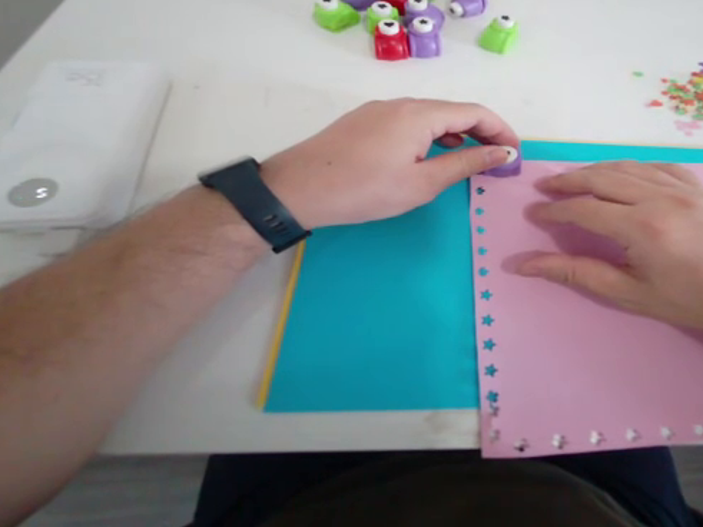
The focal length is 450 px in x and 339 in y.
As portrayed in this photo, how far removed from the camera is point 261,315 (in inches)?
11.33

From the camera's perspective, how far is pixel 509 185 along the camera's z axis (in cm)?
27.7

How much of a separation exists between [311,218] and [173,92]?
8.03 inches

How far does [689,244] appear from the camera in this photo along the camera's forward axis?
17.8cm

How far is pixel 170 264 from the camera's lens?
0.688ft

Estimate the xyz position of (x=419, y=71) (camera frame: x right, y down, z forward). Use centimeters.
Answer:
(4.5, -19.2, 31.3)

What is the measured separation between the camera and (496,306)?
0.868 ft

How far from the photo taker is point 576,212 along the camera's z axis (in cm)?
22.1

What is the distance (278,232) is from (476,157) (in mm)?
116

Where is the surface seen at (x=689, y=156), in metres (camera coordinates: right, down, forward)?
(0.247, -0.094, 0.270)

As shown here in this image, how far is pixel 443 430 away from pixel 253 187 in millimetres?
181

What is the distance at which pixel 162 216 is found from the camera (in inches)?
8.49

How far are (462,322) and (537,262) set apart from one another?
0.198 ft

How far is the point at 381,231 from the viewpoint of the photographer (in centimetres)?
28.7

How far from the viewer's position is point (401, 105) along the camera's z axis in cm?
21.3

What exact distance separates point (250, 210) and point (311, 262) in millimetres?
90

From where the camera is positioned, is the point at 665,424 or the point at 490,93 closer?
the point at 665,424

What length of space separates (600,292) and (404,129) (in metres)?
0.15

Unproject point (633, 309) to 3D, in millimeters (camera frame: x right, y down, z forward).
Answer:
(142, 35, 220)
